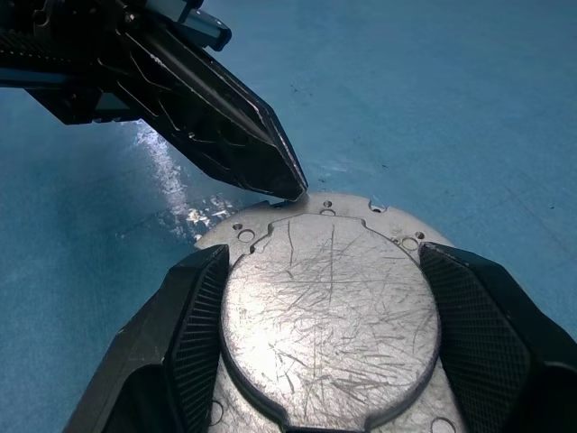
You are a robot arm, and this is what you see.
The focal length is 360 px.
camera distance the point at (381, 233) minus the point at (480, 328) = 0.039 m
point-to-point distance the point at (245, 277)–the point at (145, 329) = 0.034 m
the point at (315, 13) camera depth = 0.322 m
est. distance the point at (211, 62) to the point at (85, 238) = 0.100 m
